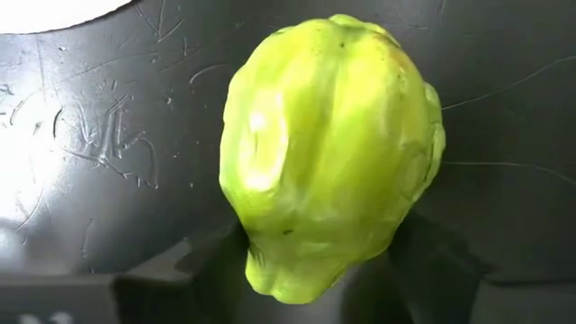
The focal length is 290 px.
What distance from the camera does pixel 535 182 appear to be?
115 millimetres

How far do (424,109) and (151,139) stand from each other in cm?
12.4

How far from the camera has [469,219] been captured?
0.408 feet

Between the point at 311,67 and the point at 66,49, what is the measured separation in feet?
0.448

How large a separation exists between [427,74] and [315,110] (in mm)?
68

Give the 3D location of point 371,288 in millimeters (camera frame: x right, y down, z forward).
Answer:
(40, 61, 144)

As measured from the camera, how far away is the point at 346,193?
7.0 cm

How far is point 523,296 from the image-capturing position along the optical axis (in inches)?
1.93

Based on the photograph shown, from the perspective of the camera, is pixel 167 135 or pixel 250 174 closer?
pixel 250 174

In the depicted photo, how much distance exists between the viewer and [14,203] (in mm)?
173

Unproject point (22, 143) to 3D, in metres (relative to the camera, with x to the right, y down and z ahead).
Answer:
(-0.147, -0.012, 0.159)

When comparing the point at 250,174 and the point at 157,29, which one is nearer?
the point at 250,174

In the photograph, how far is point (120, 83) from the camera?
138mm

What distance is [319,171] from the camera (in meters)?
0.071

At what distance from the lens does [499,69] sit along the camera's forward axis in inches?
4.19

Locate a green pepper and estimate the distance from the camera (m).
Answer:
(328, 145), 0.069 m

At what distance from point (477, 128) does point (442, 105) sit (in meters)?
0.016
